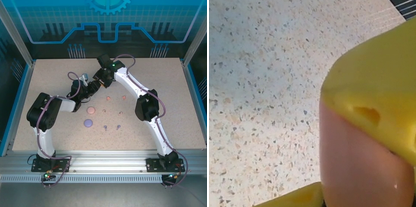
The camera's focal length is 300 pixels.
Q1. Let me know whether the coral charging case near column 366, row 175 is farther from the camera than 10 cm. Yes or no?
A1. no

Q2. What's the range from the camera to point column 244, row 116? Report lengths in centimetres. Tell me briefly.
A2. It's roughly 20.0 cm from the lens.

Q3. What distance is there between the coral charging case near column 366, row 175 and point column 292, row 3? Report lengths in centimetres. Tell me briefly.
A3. It comes to 23.4 cm.

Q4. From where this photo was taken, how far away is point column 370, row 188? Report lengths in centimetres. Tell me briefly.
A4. Its depth is about 6.3 cm.

